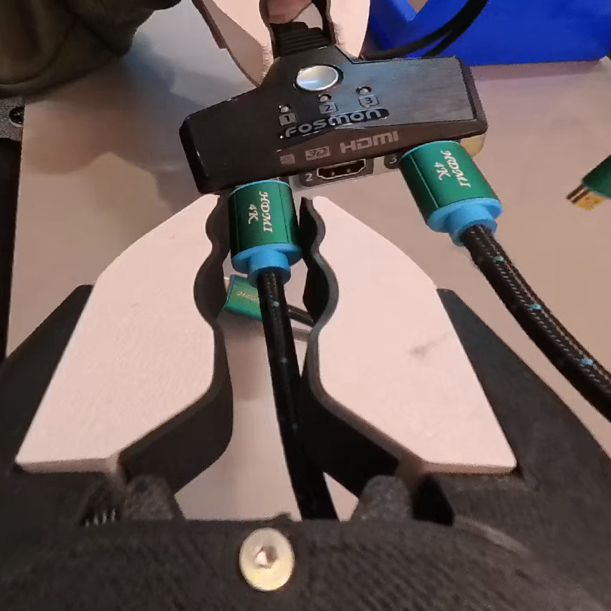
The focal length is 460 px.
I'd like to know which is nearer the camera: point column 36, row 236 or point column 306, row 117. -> point column 306, row 117
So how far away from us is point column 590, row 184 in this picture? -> 16.4 cm
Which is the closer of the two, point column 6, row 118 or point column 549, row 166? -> point column 6, row 118
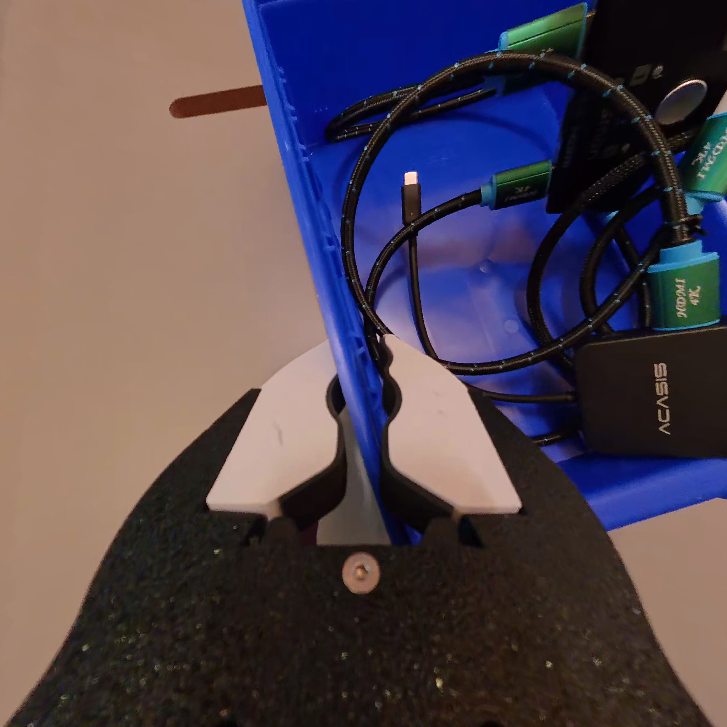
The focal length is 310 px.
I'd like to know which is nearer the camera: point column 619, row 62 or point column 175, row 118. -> point column 619, row 62
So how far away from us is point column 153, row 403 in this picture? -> 19.5 cm
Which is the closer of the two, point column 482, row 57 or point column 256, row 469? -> point column 256, row 469
